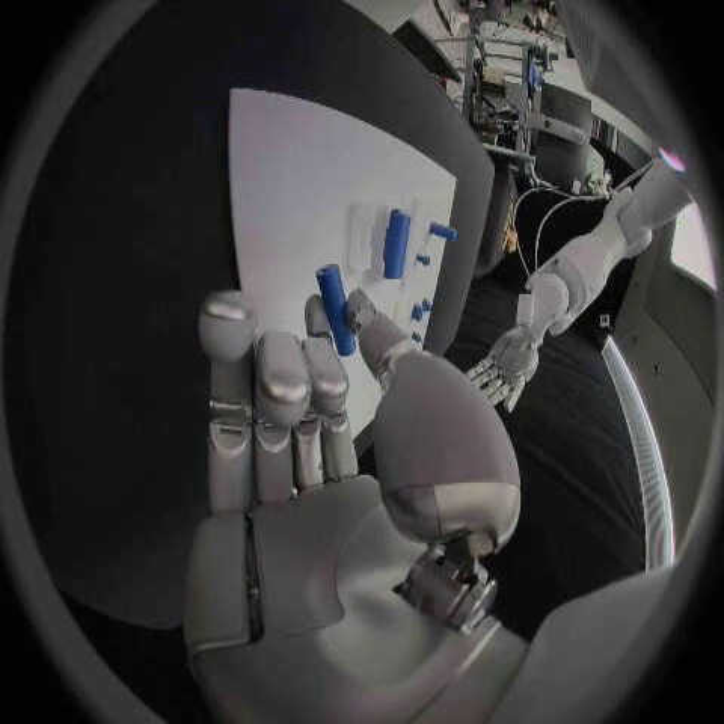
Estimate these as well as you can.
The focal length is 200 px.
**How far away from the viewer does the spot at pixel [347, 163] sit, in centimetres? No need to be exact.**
15 cm or so.

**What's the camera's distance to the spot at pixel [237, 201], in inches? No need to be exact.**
Approximately 4 in.

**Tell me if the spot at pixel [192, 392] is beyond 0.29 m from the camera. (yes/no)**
no

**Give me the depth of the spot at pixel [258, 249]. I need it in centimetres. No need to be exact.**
13 cm from the camera.

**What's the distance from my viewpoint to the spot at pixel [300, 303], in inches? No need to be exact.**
I'd say 7 in.

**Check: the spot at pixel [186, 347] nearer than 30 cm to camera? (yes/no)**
yes

